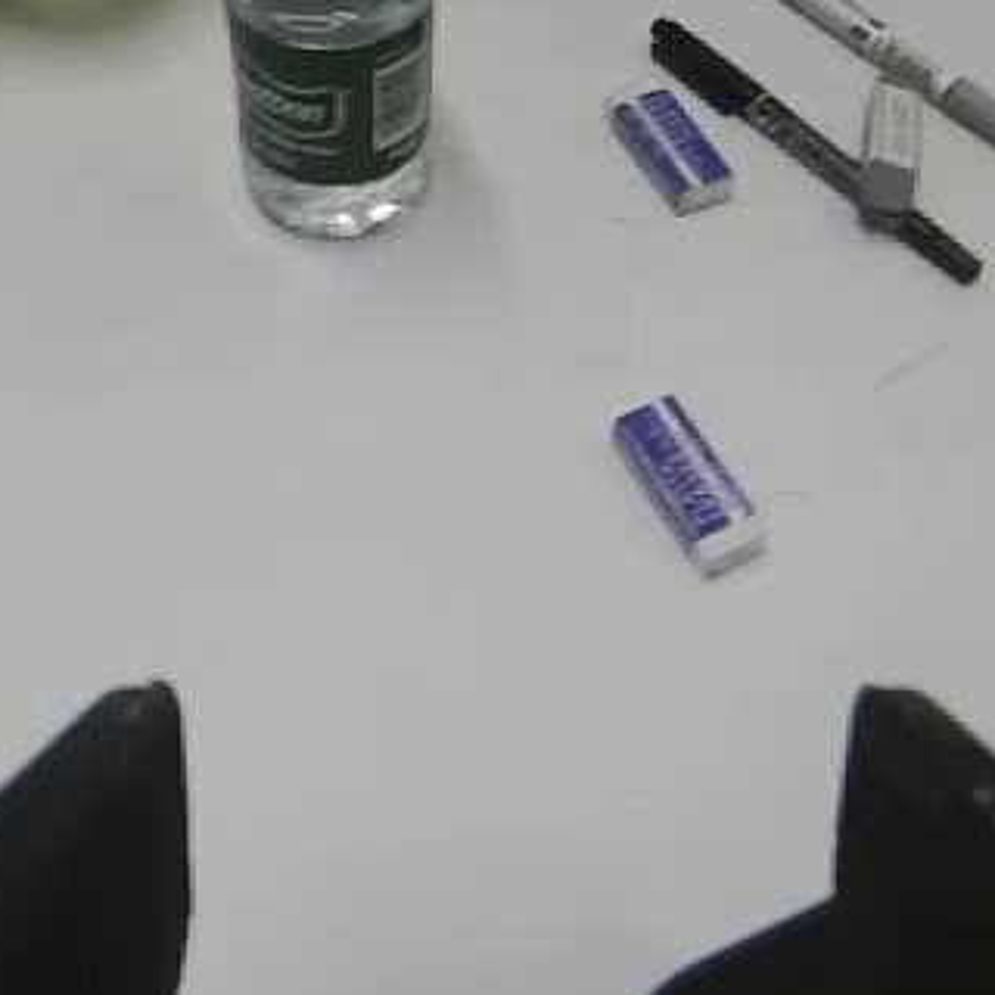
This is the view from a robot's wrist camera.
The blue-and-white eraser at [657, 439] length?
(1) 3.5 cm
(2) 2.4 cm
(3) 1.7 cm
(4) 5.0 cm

4

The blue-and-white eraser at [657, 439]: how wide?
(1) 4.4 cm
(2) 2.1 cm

2

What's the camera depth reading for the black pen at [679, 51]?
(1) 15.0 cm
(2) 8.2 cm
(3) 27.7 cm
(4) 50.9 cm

4

